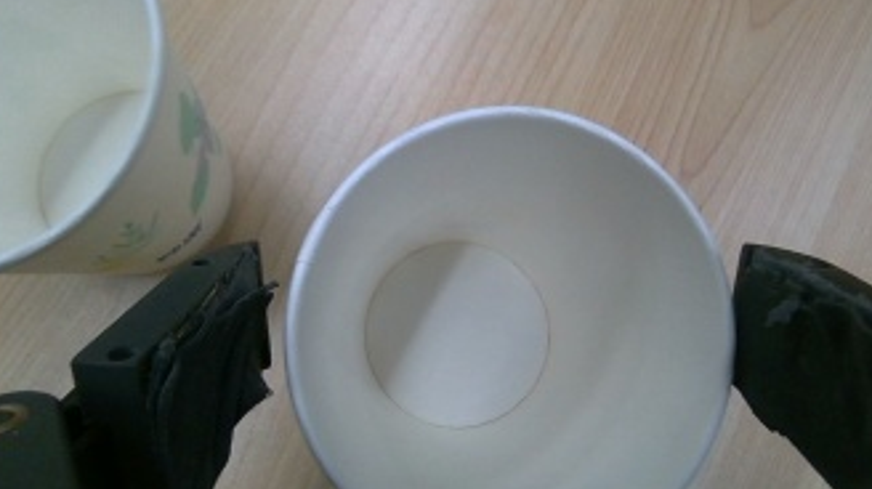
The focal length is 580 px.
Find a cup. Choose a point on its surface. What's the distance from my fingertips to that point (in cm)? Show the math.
Where the fingertips would meet: at (490, 276), depth ≈ 11.2 cm
Cup: at (511, 309), depth ≈ 16.2 cm
Forward = object depth - fingertip depth = 16.2 - 11.2 = 5.0 cm
Right of the fingertips ≈ 1.1 cm
Down from the fingertips ≈ 1.0 cm
Total distance = √(forward² + right² + down²) = √(5.0² + 1.1² + 1.0²) = 5.2 cm
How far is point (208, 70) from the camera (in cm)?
17.4
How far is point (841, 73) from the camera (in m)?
0.190
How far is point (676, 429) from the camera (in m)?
0.093
